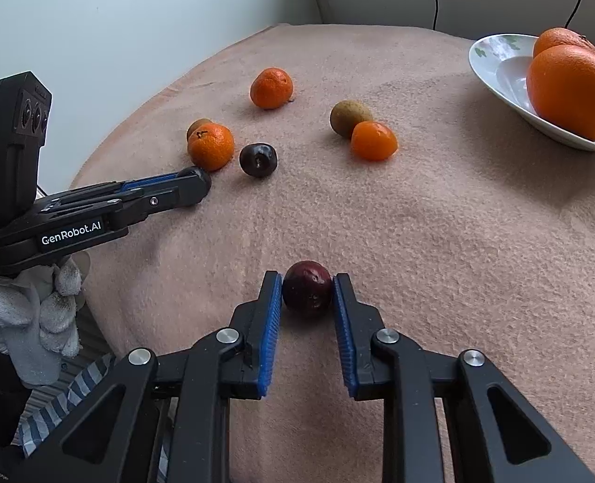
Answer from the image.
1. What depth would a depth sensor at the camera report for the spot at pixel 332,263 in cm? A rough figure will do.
Depth: 14 cm.
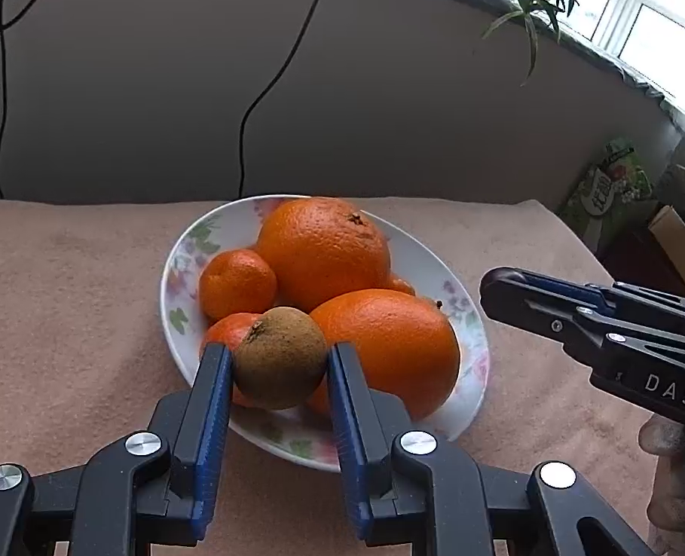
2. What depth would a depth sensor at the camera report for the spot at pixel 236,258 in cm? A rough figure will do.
Depth: 21 cm.
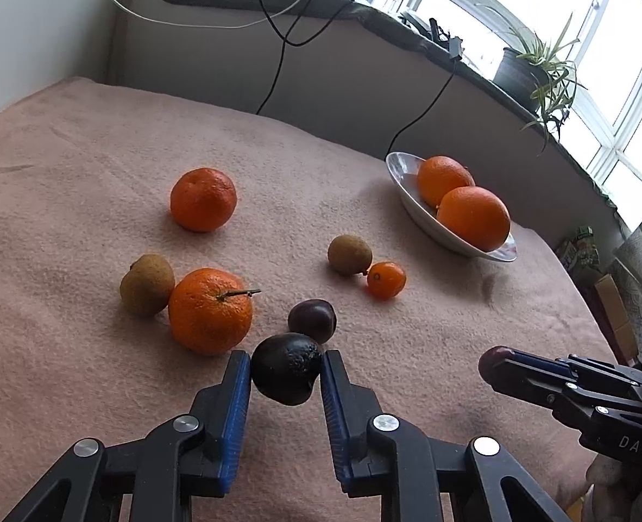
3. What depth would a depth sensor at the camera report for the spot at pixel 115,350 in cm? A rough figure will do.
Depth: 12 cm.
